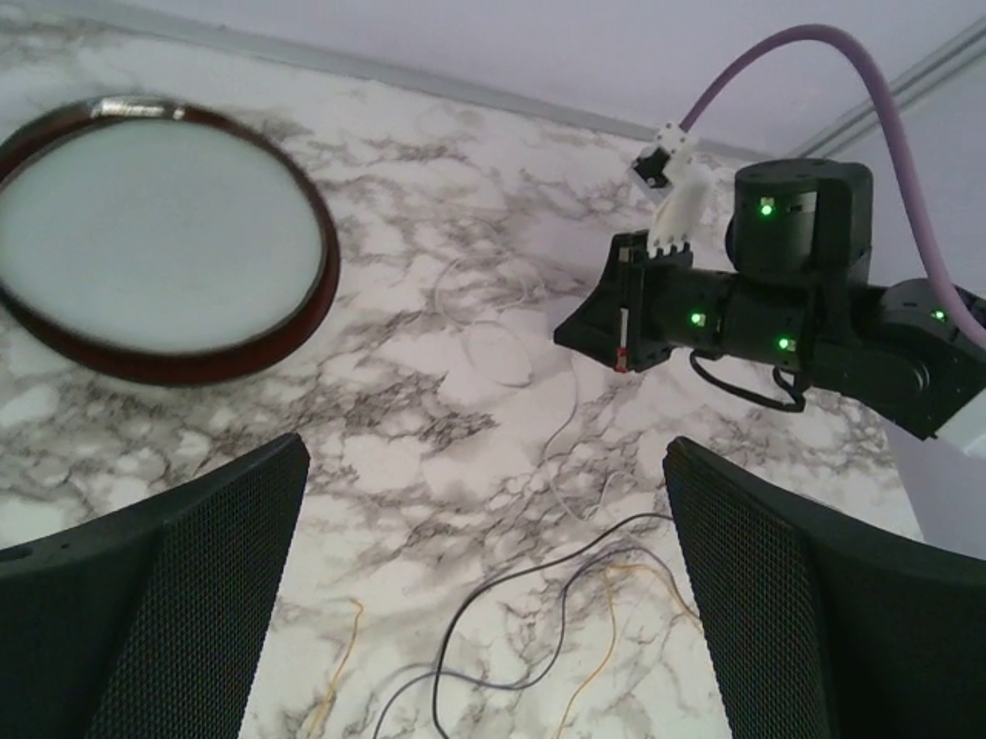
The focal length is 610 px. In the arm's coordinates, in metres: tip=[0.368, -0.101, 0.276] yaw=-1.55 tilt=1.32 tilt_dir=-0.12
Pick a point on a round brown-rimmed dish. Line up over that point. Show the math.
Round brown-rimmed dish: at (196, 368)
Where the gripper would land: (265, 554)
Offset right in the image ≈ -0.059 m
Offset up in the image ≈ 0.100 m
Image right, in the arm's axes = (cos(yaw), sin(yaw)) = (cos(-1.55), sin(-1.55)) = (0.021, -1.000)
Image up, in the arm's axes = (-sin(yaw), cos(yaw)) = (1.000, 0.021)
Move = offset right × image right + offset up × image up = -0.059 × (0.021, -1.000) + 0.100 × (1.000, 0.021) = (0.099, 0.061) m
Goal = tip + move = (0.368, -0.101) + (0.099, 0.061) = (0.467, -0.040) m
Distance to move = √(0.099² + 0.061²) = 0.116 m
Lined up already (within 0.02 m)? 0.116 ≥ 0.02, so no
